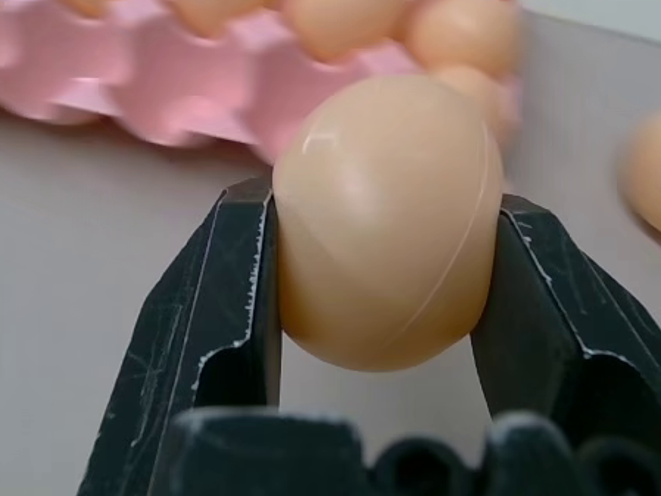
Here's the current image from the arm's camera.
- Planning a pinch grasp: is the egg @ (387, 180) narrower than the 7 cm finger gap?
- yes
- Report the longest visible dimension of the egg @ (387, 180).
- 4.4 cm
- camera to the egg @ (387, 180) distance pls
- 7.8 cm
